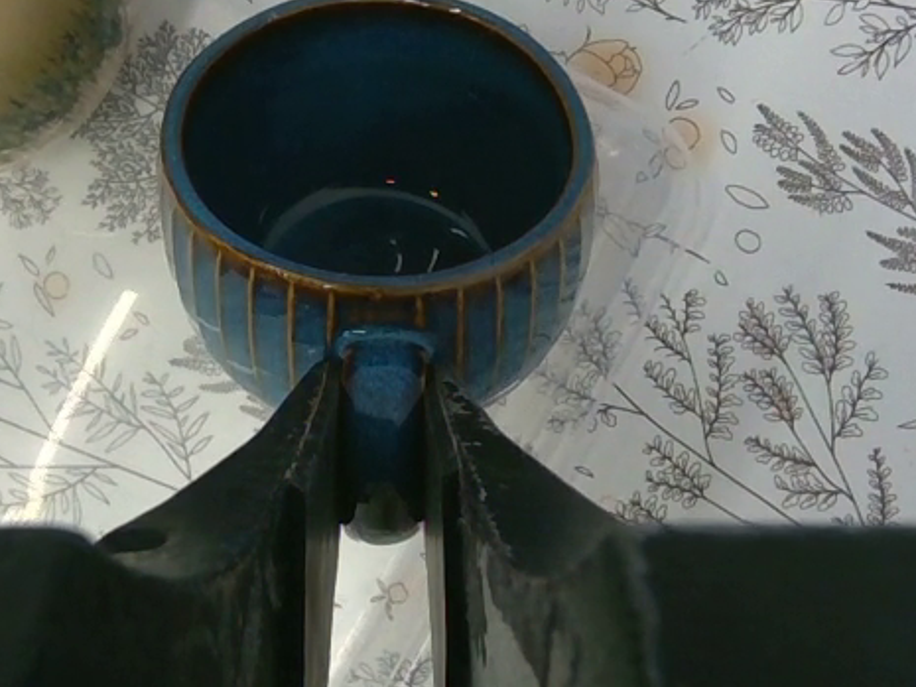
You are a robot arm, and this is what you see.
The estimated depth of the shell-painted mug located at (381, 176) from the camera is 20.6 centimetres.
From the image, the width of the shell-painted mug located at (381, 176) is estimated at 8.6 centimetres.
